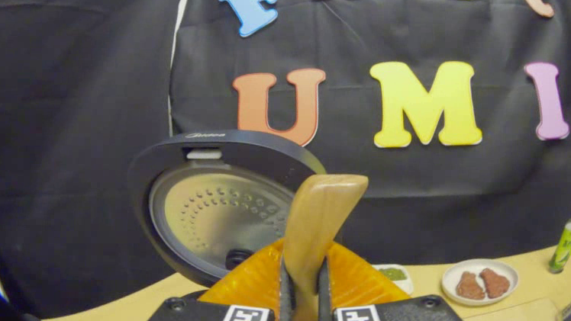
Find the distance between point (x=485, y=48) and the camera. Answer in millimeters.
494 millimeters.
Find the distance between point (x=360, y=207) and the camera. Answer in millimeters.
670 millimeters.
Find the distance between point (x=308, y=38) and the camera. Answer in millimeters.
681 millimeters.
